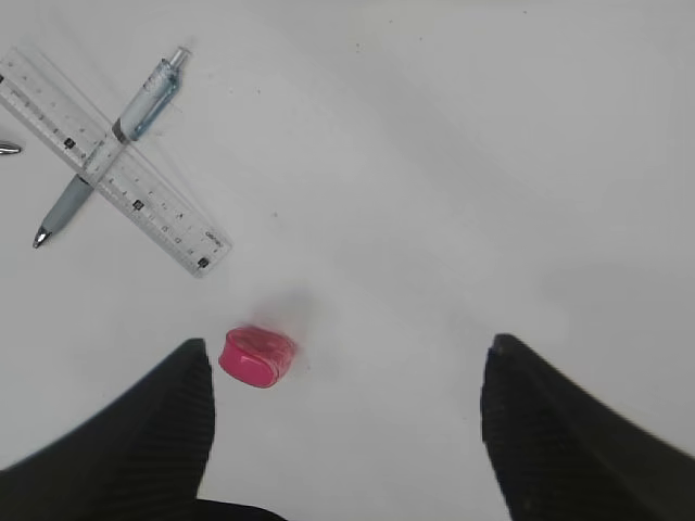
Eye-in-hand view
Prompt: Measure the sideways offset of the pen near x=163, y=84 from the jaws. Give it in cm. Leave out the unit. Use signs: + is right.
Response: -9.7

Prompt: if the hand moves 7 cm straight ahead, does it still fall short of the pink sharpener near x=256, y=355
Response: Yes.

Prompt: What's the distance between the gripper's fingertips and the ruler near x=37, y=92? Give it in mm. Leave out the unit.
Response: 274

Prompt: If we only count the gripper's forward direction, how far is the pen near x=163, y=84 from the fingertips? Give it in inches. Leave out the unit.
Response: 8.4

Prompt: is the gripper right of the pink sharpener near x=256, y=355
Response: Yes.

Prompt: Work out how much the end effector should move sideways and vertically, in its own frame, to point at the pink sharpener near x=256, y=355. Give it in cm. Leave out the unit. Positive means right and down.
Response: -4.6, 10.8

